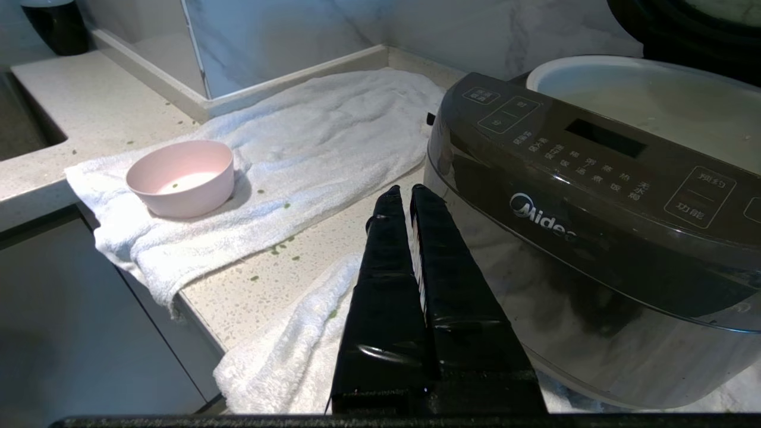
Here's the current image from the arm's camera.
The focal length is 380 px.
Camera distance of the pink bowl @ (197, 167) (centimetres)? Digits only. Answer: 49.7
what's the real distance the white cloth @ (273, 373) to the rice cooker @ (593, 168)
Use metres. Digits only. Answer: 0.265
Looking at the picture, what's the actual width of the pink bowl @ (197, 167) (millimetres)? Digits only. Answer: 120
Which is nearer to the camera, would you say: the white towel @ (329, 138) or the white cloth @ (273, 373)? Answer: white cloth
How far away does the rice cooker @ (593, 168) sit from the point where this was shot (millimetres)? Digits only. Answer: 197
